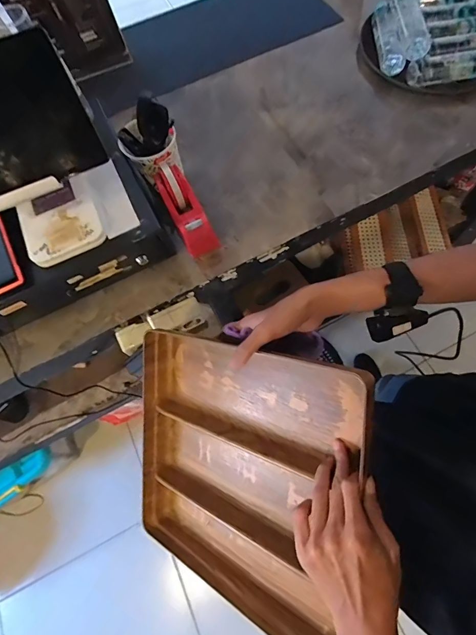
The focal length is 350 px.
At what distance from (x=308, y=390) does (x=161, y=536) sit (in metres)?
0.359

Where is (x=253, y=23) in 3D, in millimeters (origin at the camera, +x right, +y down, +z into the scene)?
(49, -944, 1069)

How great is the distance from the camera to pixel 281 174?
712mm

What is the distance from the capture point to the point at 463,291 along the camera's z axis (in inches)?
15.01

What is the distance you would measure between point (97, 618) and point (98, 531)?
298mm

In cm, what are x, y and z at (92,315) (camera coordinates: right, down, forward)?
(-26.6, -0.6, 67.0)

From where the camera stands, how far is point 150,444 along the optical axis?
588mm

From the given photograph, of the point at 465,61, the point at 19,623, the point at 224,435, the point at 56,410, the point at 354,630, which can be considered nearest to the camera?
the point at 354,630

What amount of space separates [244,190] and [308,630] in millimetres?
687

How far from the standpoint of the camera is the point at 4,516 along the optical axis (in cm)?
144.9

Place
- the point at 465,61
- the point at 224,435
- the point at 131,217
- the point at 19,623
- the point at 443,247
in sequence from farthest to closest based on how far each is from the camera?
the point at 19,623
the point at 443,247
the point at 465,61
the point at 131,217
the point at 224,435

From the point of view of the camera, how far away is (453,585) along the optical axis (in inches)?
13.04

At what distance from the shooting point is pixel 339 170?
703mm

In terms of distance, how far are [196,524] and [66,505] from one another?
1205mm

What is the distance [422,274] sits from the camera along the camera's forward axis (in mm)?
383

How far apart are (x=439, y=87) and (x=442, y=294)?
634 millimetres

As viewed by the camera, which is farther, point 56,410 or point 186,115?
point 56,410

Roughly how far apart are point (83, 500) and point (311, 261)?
4.361 feet

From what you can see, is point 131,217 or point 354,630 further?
point 131,217

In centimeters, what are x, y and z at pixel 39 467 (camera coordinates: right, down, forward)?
(-64.5, 48.4, 124.1)

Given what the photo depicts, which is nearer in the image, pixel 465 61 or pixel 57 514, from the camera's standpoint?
pixel 465 61

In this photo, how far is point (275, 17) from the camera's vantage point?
1.015 metres

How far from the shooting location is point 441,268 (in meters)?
0.372
